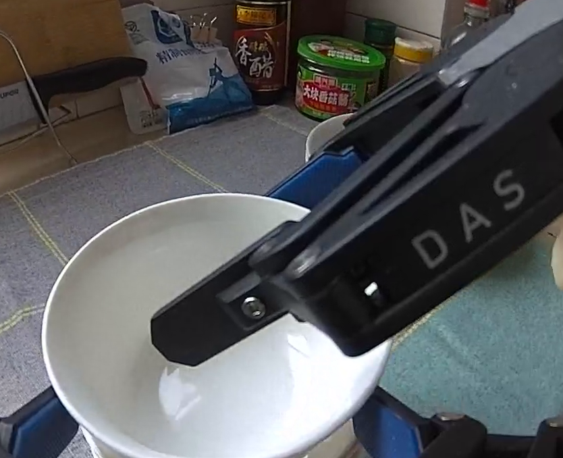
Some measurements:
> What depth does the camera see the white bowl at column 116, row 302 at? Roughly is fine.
About 17 centimeters
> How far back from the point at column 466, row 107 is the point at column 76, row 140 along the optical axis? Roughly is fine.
About 41 centimeters
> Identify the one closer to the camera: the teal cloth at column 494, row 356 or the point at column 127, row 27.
The teal cloth at column 494, row 356
